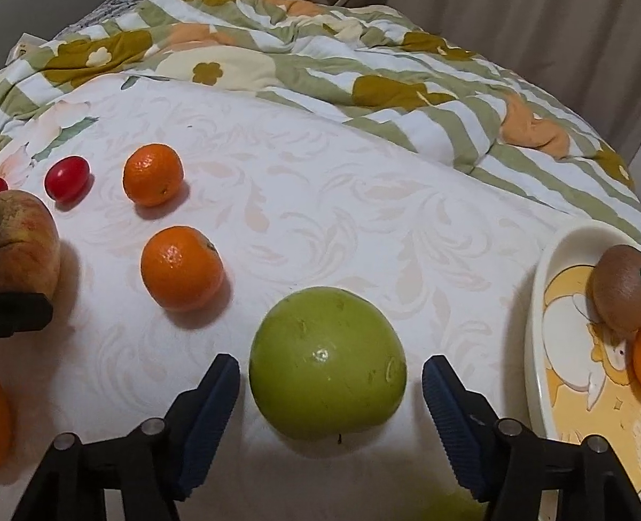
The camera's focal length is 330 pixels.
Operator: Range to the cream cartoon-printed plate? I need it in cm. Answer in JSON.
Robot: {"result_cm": 12.5}
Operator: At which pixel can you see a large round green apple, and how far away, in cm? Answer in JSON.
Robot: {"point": [326, 365], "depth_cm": 8.7}
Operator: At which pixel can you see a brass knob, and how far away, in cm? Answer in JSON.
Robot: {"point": null, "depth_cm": null}
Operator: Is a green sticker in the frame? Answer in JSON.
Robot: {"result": false}
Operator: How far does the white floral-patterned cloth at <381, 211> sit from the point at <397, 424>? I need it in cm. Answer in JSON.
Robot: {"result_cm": 11.4}
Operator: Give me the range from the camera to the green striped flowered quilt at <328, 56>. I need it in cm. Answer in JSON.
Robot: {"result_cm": 64.4}
